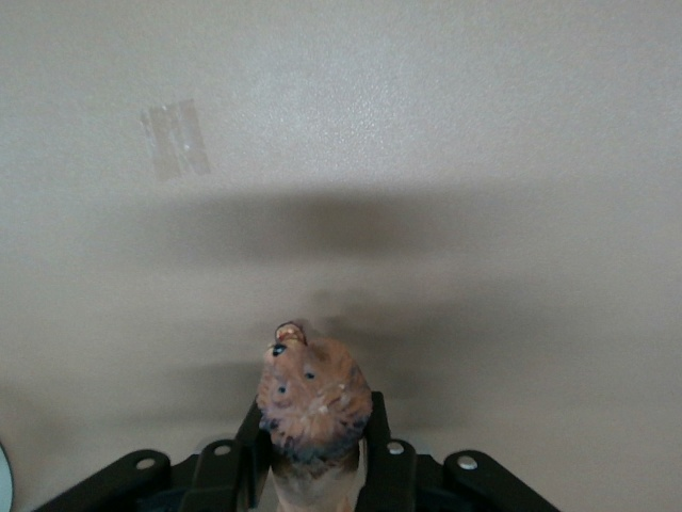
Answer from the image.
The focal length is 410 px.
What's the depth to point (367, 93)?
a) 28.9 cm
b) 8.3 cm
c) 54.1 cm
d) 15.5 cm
d) 15.5 cm
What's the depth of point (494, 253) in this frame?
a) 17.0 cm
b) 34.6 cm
a) 17.0 cm
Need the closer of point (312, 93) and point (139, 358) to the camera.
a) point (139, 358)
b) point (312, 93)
b) point (312, 93)
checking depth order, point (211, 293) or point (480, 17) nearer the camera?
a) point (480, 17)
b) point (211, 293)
a) point (480, 17)
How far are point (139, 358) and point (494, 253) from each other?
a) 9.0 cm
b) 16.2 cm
b) 16.2 cm
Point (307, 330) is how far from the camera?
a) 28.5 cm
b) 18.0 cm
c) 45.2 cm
b) 18.0 cm
